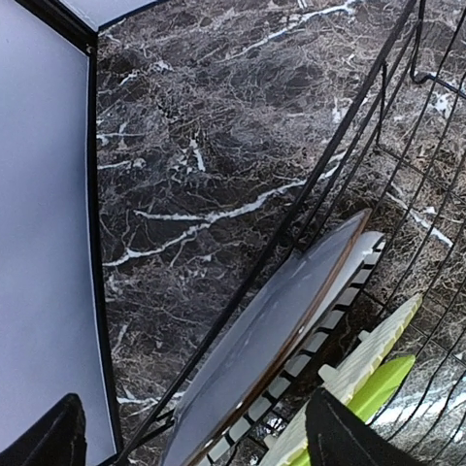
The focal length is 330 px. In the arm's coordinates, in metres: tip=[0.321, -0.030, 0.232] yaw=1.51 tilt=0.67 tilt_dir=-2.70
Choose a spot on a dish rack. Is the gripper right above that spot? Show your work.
Dish rack: pixel (416, 152)
Going straight down, the gripper lands at: (279, 324)
Gap right in the image ≈ 0.145 m
Gap up in the image ≈ 0.151 m
Image right, in the arm's axes = (cos(yaw), sin(yaw)) = (cos(1.51), sin(1.51)) = (0.061, 0.998)
Image up, in the arm's axes = (-sin(yaw), cos(yaw)) = (-0.998, 0.061)
Move = gap right × image right + gap up × image up = 0.145 × (0.061, 0.998) + 0.151 × (-0.998, 0.061) = (-0.142, 0.154) m
Target = tip + move = (0.321, -0.030) + (-0.142, 0.154) = (0.179, 0.124) m
Length of the move = √((-0.142)² + 0.154²) = 0.209 m
Lined up (within 0.02 m)? 0.209 ≥ 0.02, so no
